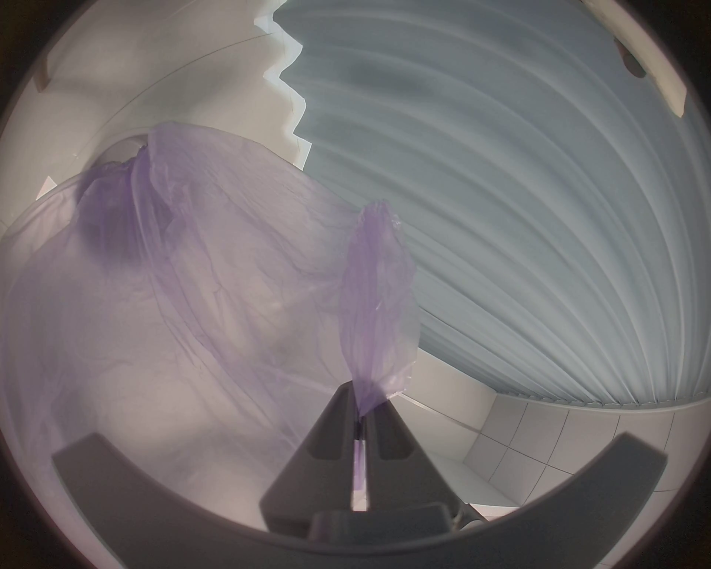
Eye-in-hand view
(1) Distance between point (425, 398) and point (431, 396) please
Use cm.
Solution: 8.9cm.
(2) I'd like the distance from the camera to point (425, 398). Use cm.
Solution: 208.7cm.
(3) Please give distance of point (423, 352) from point (339, 181). Use cm.
Solution: 215.8cm.
(4) Report the depth value at point (481, 227). Use cm.
Solution: 50.8cm.
(5) Tell me how far it is between point (302, 117) and point (438, 295). Use cm.
Solution: 104.1cm.
(6) Which is more close to camera, point (302, 117) or point (339, 181)?
Solution: Point (302, 117).
